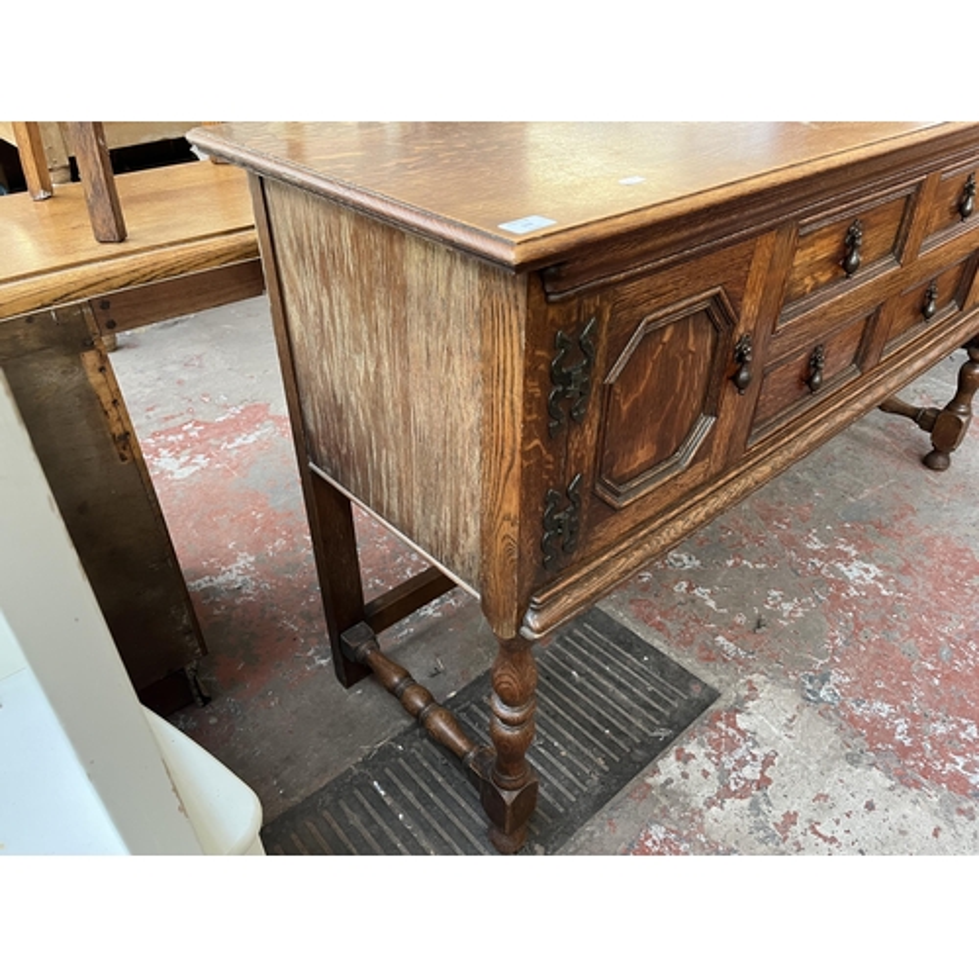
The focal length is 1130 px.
Measure longest side of the carved wooden panel at pixel (662, 396). Tell me briefly.
My estimate is 0.33 metres.
How far off is the sideboard side panel at pixel (388, 365) from the carved wooden panel at pixel (662, 396)? Tell me briefly.
Somewhere around 0.39 metres.
What's the distance from my viewpoint to the sideboard side panel at pixel (388, 365)? Tell me briefly.
It's about 1.58 metres away.
how far away is the turned wooden leg at pixel (512, 746) from the drawer at pixel (846, 249)
Tell me briefly.
About 0.94 metres, straight-line.
